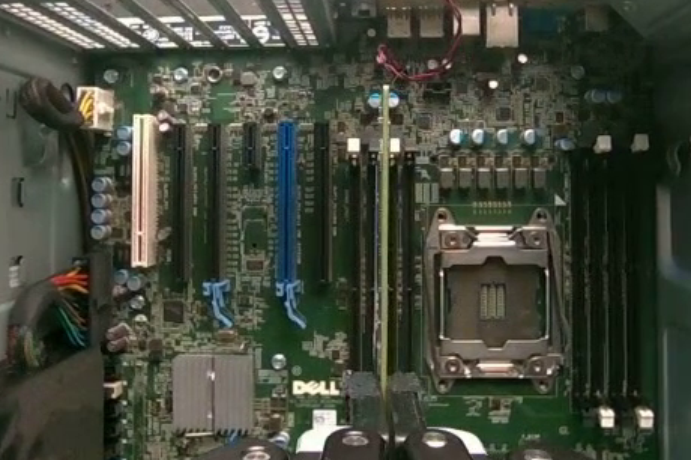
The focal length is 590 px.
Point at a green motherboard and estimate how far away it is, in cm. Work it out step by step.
Location: (493, 140)
Opposite edges: (116, 259), (651, 246)
Span in the image = √((651 - 116)² + (259 - 246)²) = 535 px
Physical span ≈ 30.5 cm
Distance from the camera = focal length × physical span / span in the image = 590 × 30.5 / 535 = 33.6 cm
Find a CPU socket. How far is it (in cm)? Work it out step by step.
Location: (493, 278)
Opposite edges: (496, 226), (496, 379)
Span in the image = 379 - 226 = 153 px
Physical span ≈ 8.5 cm
Distance from the camera = focal length × physical span / span in the image = 590 × 8.5 / 153 = 32.8 cm
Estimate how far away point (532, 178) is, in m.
0.334
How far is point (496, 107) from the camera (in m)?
0.339
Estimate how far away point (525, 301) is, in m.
0.331
